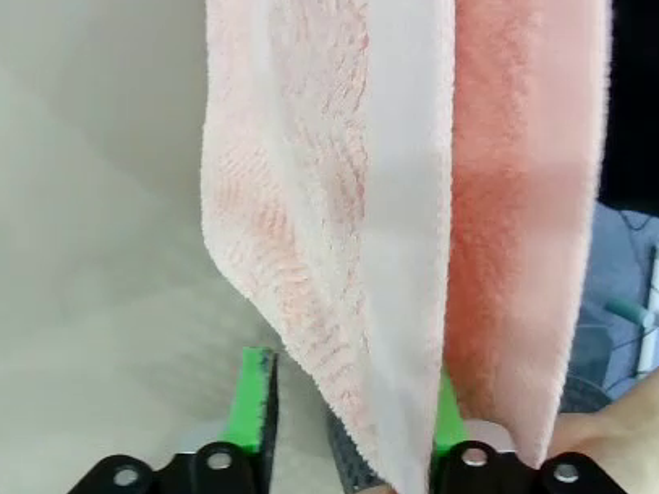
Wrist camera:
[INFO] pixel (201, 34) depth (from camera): 47.1 centimeters
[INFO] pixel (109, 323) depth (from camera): 50.8 centimeters
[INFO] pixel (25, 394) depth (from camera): 50.0 centimeters
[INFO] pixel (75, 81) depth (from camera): 45.1 centimeters
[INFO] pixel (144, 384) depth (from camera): 53.1 centimeters
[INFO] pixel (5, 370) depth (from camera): 49.0 centimeters
